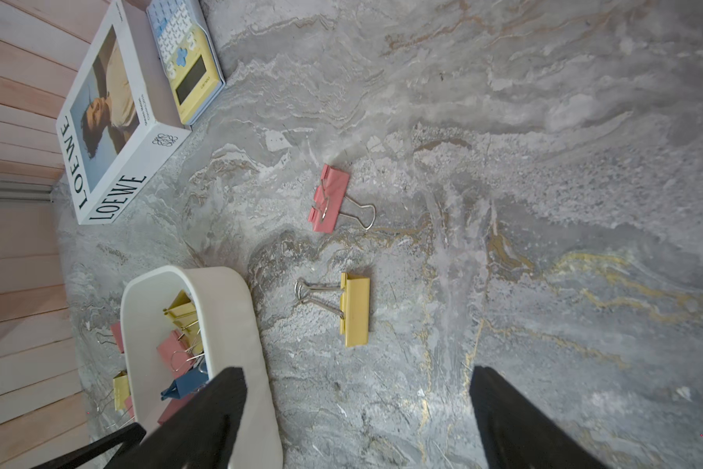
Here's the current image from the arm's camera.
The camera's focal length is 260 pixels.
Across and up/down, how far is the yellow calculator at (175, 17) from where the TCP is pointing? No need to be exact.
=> left 0.22 meters, up 0.16 meters
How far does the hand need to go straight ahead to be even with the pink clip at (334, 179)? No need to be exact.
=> about 0.15 meters
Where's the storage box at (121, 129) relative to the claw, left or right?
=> left
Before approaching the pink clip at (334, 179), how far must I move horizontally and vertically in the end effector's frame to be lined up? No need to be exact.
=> left 0.02 meters, up 0.03 meters
